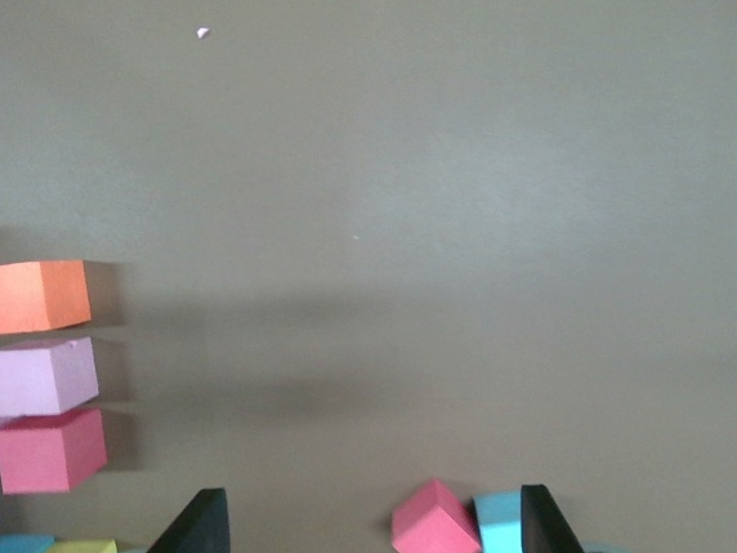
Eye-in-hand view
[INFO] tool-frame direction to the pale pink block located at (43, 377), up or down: Down.
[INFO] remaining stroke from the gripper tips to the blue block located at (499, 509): 31 centimeters.
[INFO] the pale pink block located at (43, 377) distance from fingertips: 41 centimeters.
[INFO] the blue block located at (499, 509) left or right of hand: Right.
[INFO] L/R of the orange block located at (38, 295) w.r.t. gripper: Left.
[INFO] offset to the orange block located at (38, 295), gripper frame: Left by 30 centimeters, up by 4 centimeters and forward by 26 centimeters.
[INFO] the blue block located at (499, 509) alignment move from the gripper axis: Right by 10 centimeters and down by 17 centimeters.
